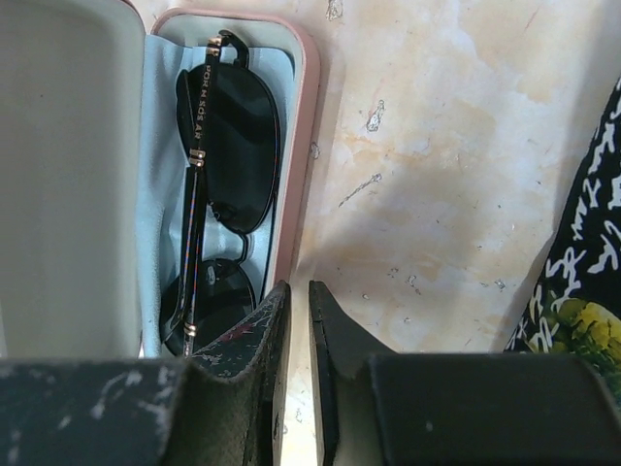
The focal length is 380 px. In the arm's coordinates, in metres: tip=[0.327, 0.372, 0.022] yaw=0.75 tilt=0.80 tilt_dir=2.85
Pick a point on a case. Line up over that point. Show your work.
Case: at (81, 264)
Where the gripper would land: (308, 283)
Offset right in the image ≈ -0.079 m
Offset up in the image ≈ 0.008 m
Image right, in the arm's axes = (cos(yaw), sin(yaw)) = (cos(0.75), sin(0.75)) = (0.732, 0.682)
Image up, in the arm's axes = (-sin(yaw), cos(yaw)) = (-0.682, 0.732)
Move = offset right · image right + offset up · image up = -0.079 · (0.732, 0.682) + 0.008 · (-0.682, 0.732) = (-0.063, -0.048) m
Goal = tip + move = (0.327, 0.372) + (-0.063, -0.048) = (0.264, 0.324) m
Distance to move = √((-0.063)² + (-0.048)²) = 0.079 m
Lined up before the move (within 0.02 m)? 0.079 ≥ 0.02, so no
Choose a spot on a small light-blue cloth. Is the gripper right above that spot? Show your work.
Small light-blue cloth: at (162, 157)
Where the gripper would land: (308, 283)
Offset right in the image ≈ -0.062 m
Offset up in the image ≈ 0.049 m
Image right, in the arm's axes = (cos(yaw), sin(yaw)) = (cos(0.75), sin(0.75)) = (0.732, 0.682)
Image up, in the arm's axes = (-sin(yaw), cos(yaw)) = (-0.682, 0.732)
Move = offset right · image right + offset up · image up = -0.062 · (0.732, 0.682) + 0.049 · (-0.682, 0.732) = (-0.079, -0.006) m
Goal = tip + move = (0.327, 0.372) + (-0.079, -0.006) = (0.248, 0.366) m
Distance to move = √((-0.079)² + (-0.006)²) = 0.079 m
Lined up (within 0.02 m)? 0.079 ≥ 0.02, so no
